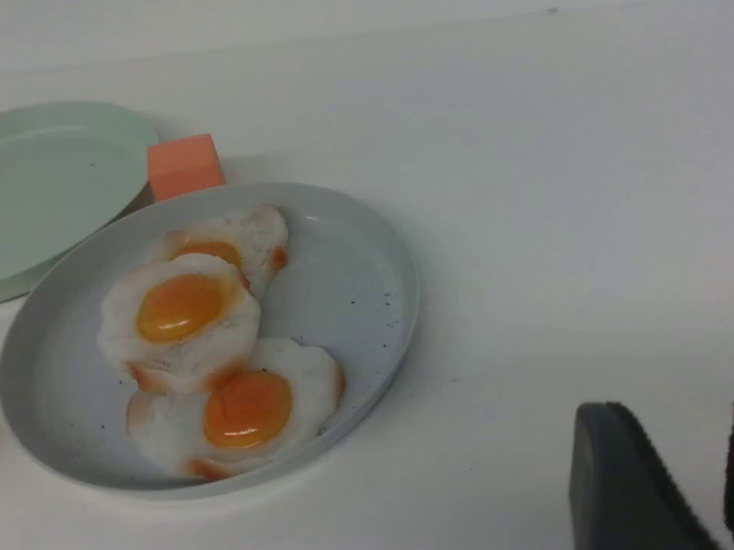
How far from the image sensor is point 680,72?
45.5cm

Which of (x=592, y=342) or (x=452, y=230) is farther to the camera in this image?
(x=452, y=230)

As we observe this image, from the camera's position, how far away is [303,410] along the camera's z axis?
28.0 centimetres

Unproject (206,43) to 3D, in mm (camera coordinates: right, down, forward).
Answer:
(-129, -187, 573)

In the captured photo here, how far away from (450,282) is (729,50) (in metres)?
0.291

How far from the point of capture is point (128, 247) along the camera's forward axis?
0.372 meters

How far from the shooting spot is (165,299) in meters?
0.318

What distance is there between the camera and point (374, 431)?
0.279m

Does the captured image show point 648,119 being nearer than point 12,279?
No

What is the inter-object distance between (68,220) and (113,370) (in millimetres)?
135

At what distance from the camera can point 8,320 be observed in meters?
0.356

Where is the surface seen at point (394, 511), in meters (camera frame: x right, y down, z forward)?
(0.010, 0.087, 0.253)

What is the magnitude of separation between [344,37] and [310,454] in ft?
1.277

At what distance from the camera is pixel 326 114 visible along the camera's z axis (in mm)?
470

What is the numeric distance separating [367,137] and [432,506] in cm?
26.0

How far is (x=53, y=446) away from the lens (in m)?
0.281

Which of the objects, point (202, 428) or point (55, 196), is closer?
point (202, 428)

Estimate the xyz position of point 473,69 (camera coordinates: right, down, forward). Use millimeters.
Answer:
(76, -146, 492)

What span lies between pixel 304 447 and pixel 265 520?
0.030m

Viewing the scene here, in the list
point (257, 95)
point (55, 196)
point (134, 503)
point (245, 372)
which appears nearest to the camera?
point (134, 503)

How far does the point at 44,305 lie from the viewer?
1.108 feet

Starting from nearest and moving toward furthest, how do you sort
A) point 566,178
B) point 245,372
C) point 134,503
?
point 134,503, point 245,372, point 566,178

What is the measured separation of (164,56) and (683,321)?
0.444 metres
